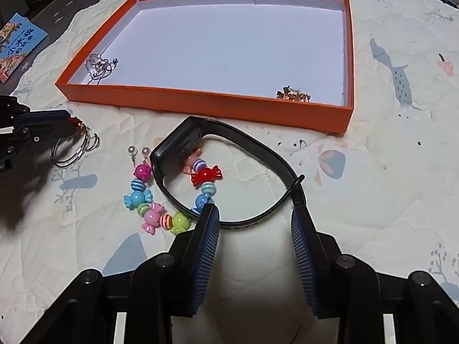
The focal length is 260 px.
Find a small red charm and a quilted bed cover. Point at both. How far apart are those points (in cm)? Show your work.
Small red charm: at (206, 174), depth ~ 17.1 cm
Quilted bed cover: at (431, 181), depth ~ 15.8 cm
Difference across the image ~ 16.4 cm
Depth difference = 17.1 - 15.8 = 1.3 cm
Straight-line distance = sqrt(difference across the image**2 + depth difference**2) = sqrt(16.4**2 + 1.3**2) = 16.5 cm
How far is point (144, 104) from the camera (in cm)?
21.1
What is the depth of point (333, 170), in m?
0.170
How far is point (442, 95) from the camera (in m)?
0.199
